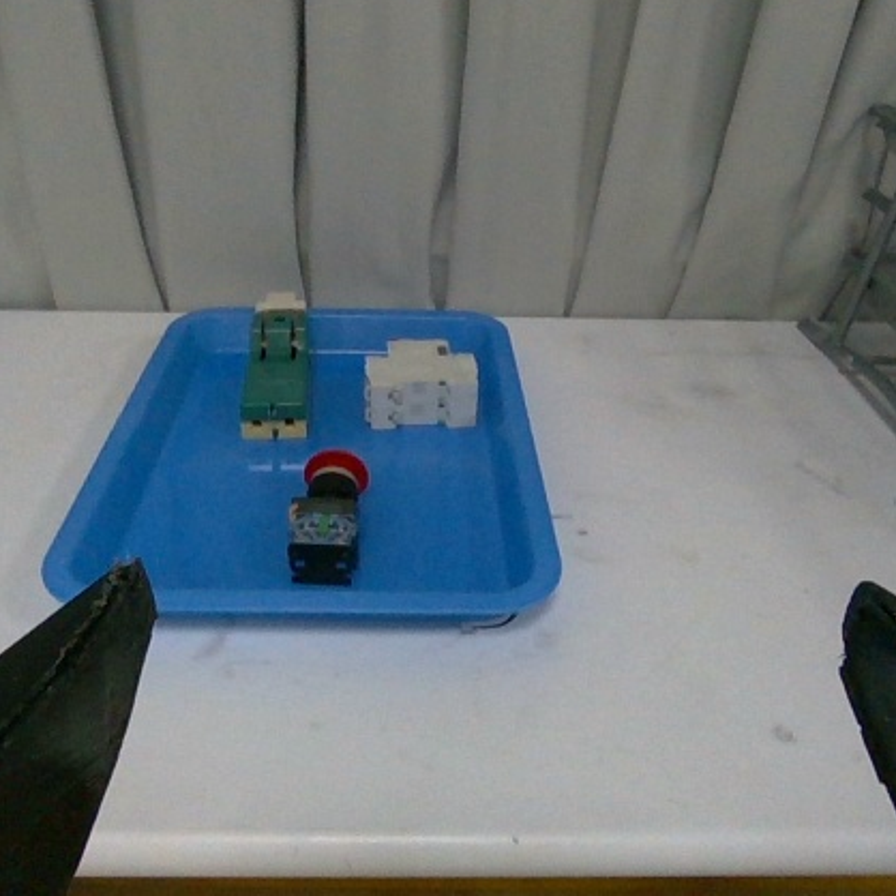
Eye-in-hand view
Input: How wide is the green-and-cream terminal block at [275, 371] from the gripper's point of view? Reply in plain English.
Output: Roughly 4.4 cm.
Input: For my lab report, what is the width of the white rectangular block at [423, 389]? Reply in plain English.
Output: Around 7.7 cm, I'd say.
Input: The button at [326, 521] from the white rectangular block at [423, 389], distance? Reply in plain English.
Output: 14.7 cm or so.
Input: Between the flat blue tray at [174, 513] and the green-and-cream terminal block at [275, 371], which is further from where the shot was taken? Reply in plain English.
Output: The green-and-cream terminal block.
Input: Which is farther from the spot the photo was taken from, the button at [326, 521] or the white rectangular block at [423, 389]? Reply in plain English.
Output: My answer is the white rectangular block.
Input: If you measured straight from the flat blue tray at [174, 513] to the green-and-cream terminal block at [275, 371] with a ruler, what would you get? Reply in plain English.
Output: I get 13.5 cm.
